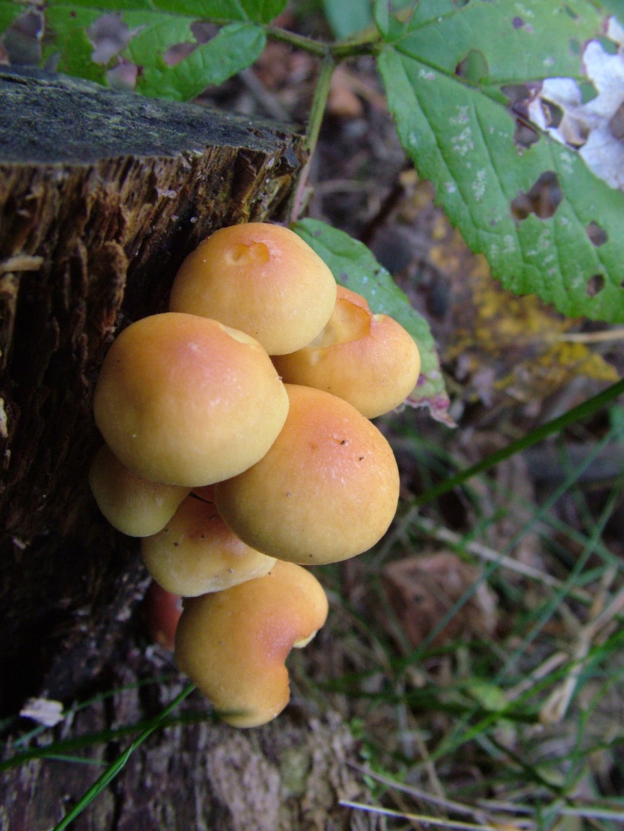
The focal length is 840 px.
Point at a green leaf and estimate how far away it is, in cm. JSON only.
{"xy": [380, 302], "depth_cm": 16.3}
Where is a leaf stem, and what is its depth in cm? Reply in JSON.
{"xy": [313, 133], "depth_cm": 16.0}
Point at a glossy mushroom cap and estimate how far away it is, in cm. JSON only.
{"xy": [189, 399], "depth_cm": 11.8}
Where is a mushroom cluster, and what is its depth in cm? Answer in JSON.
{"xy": [252, 451], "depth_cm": 12.1}
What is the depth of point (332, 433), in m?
0.127
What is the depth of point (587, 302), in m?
0.164
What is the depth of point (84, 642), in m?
0.175
